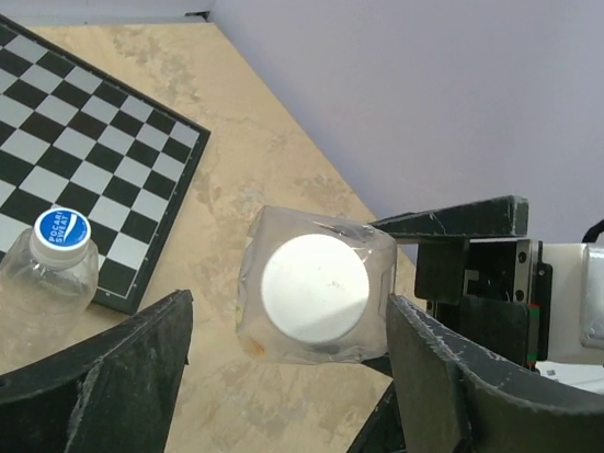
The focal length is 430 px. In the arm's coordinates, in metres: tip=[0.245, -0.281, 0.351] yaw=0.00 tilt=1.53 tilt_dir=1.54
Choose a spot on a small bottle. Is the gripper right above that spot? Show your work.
Small bottle: pixel (47, 271)
Going straight down, the gripper lands at: (286, 302)
Error right in the image: about -0.083 m
Error up in the image: about 0.070 m
Image right, in the arm's axes = (cos(yaw), sin(yaw)) = (cos(0.00), sin(0.00)) = (1.000, 0.000)
Image up, in the arm's axes = (-sin(yaw), cos(yaw)) = (0.000, 1.000)
Move = error right * image right + error up * image up = -0.083 * (1.000, 0.000) + 0.070 * (0.000, 1.000) = (-0.083, 0.070) m
Goal = tip + move = (0.245, -0.281) + (-0.083, 0.070) = (0.162, -0.211) m
Distance to move = sqrt((-0.083)^2 + 0.070^2) = 0.109 m
Lined up (within 0.02 m)? 0.109 >= 0.02, so no
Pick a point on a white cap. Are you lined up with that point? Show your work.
White cap: pixel (316, 287)
Going straight down, the gripper lands at: (286, 302)
Error right in the image: about 0.008 m
Error up in the image: about 0.005 m
Image right, in the arm's axes = (cos(yaw), sin(yaw)) = (cos(0.00), sin(0.00)) = (1.000, 0.000)
Image up, in the arm's axes = (-sin(yaw), cos(yaw)) = (0.000, 1.000)
Move = error right * image right + error up * image up = 0.008 * (1.000, 0.000) + 0.005 * (0.000, 1.000) = (0.008, 0.005) m
Goal = tip + move = (0.245, -0.281) + (0.008, 0.005) = (0.253, -0.276) m
Distance to move = sqrt(0.008^2 + 0.005^2) = 0.009 m
Lined up (within 0.02 m)? 0.009 < 0.02, so yes
